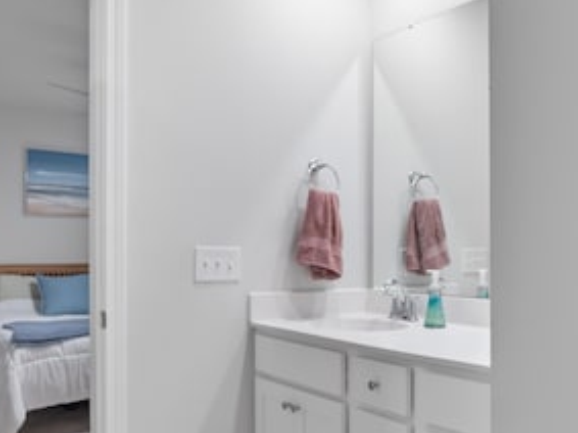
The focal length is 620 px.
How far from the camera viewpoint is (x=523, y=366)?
75cm

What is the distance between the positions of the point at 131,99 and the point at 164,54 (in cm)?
19

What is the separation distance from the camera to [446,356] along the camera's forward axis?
57.4 inches

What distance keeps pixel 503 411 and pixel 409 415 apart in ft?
2.61

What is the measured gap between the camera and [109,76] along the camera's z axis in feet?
6.98

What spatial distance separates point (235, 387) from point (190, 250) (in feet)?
1.70

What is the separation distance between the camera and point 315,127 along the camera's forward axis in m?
2.56

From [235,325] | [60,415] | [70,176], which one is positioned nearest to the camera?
[235,325]

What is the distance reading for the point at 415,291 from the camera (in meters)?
2.40

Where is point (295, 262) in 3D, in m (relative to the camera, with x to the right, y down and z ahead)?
(0.04, 0.18, 2.48)

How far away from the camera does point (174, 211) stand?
7.35 ft

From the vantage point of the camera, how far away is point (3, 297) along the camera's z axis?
6007mm

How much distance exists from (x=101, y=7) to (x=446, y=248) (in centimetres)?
136

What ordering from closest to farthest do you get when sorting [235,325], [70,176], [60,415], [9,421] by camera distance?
[235,325], [9,421], [60,415], [70,176]

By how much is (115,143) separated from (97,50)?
0.30m

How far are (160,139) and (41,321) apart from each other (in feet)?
9.04

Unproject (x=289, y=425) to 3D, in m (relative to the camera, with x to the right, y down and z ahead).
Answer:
(0.00, 0.70, 2.07)

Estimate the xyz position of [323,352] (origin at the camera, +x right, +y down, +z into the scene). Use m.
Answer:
(0.11, 0.41, 1.89)

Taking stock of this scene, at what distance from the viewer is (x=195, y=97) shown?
90.7 inches

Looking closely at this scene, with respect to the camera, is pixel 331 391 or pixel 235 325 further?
pixel 235 325

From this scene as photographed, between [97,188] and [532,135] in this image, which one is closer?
[532,135]

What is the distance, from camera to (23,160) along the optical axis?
20.7 feet

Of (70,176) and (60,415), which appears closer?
(60,415)
